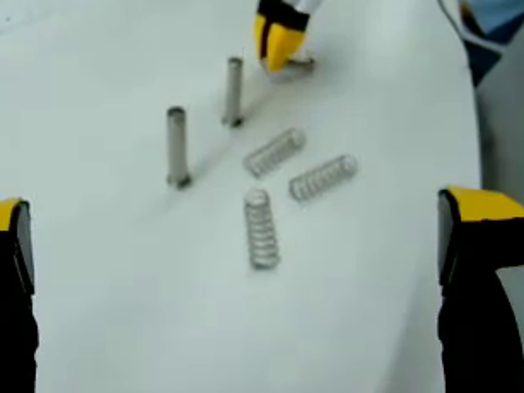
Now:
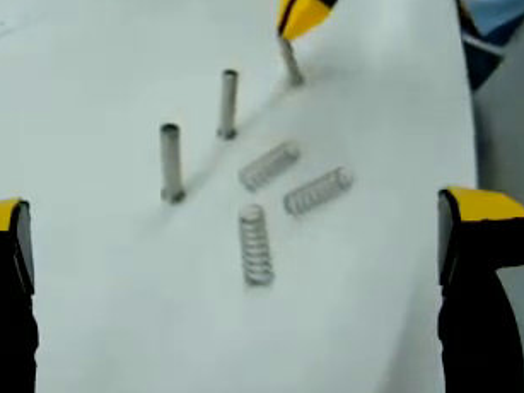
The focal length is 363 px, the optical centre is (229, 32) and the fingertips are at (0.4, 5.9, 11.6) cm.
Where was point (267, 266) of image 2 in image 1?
[273, 249]
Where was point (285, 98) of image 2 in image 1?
[289, 87]
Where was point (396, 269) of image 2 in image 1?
[398, 261]
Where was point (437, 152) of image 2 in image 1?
[440, 141]
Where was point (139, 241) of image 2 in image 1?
[143, 226]
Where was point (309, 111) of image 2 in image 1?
[312, 100]
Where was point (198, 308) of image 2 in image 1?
[203, 292]
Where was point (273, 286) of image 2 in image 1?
[279, 270]
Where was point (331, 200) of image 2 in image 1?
[336, 186]
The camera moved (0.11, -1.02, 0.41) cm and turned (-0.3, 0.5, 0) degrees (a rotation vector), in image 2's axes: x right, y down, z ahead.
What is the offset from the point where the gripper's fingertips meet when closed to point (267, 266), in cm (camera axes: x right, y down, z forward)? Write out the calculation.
In image 1: (273, 249)
Lens distortion: too large to triangulate
Estimated depth ~ 17.4 cm
Right of the camera ~ 2.2 cm
Down from the camera ~ 13.2 cm
From the fingertips = (right, down, depth) - fingertips = (2.2, 13.2, 17.4) - (0.4, 5.9, 11.6) = (1.8, 7.3, 5.8) cm
Would the fingertips close on that exact spot? no
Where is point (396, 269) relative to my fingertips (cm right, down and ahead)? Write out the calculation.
In image 1: (398, 261)
Lens distortion: too large to triangulate
Estimated depth ~ 16.5 cm
Right of the camera ~ 10.0 cm
Down from the camera ~ 14.1 cm
From the fingertips = (right, down, depth) - fingertips = (10.0, 14.1, 16.5) - (0.4, 5.9, 11.6) = (9.6, 8.2, 4.9) cm
Would the fingertips close on that exact spot? no
